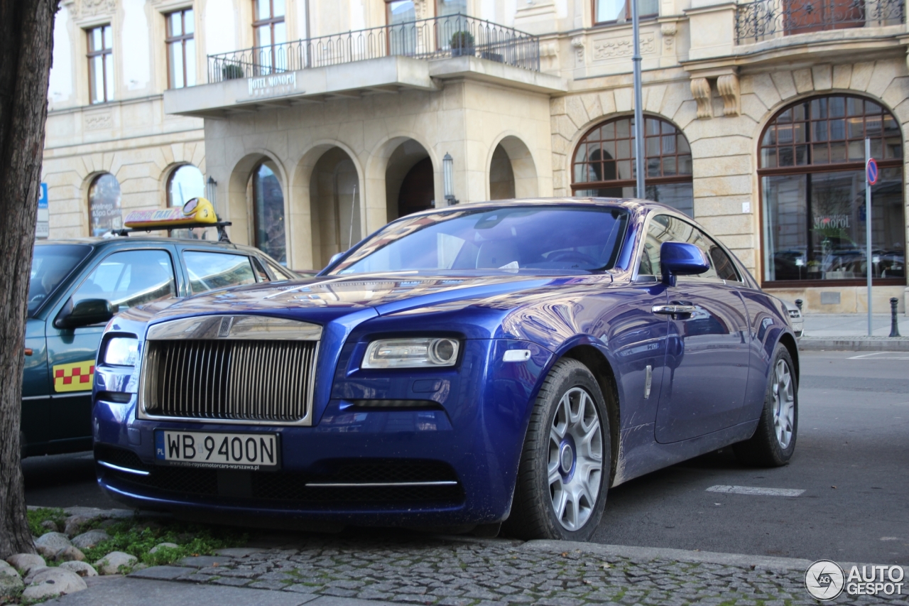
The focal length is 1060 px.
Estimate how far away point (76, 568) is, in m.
3.807
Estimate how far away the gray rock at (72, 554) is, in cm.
406.6
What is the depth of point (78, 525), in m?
4.641
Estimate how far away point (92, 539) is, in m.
4.324
